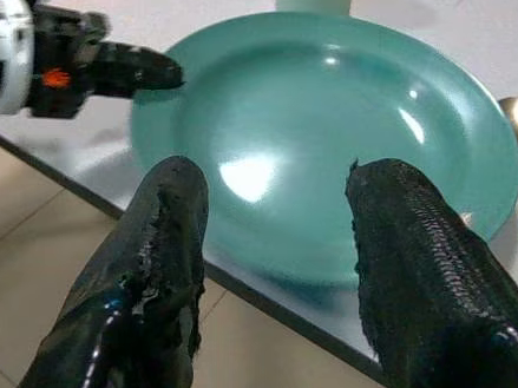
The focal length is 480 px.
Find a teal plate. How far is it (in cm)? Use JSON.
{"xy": [290, 97], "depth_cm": 34.0}
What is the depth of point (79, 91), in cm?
27.8
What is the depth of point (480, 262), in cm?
6.3
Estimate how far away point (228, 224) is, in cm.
26.1
